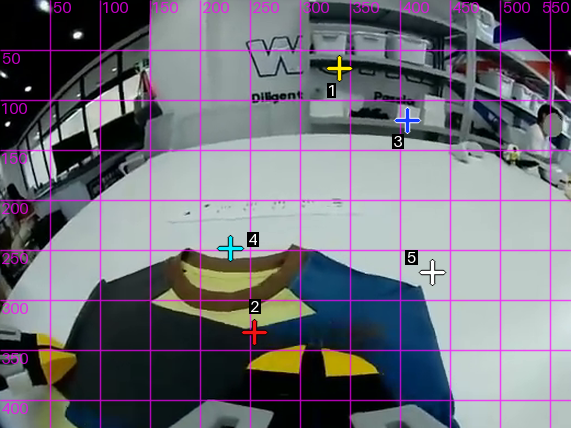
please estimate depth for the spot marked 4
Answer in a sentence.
It's roughly 254 mm from the lens.
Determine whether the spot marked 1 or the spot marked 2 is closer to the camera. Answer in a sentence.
The spot marked 2 is closer to the camera.
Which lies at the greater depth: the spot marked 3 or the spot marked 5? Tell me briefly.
Farther: the spot marked 3
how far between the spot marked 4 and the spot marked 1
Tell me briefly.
approx 2483 mm
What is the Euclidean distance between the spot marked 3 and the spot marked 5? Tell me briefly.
2083 mm
